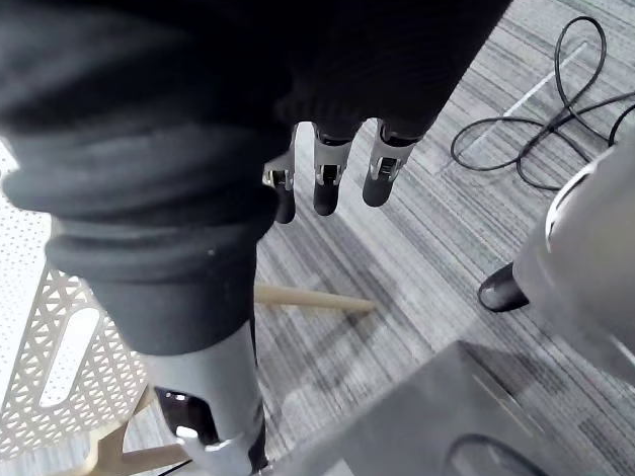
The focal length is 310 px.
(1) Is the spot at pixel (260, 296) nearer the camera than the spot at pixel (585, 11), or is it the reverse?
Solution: the spot at pixel (260, 296)
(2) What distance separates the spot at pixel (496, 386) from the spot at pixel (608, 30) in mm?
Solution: about 611 mm
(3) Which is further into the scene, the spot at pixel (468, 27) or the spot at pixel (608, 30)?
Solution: the spot at pixel (608, 30)
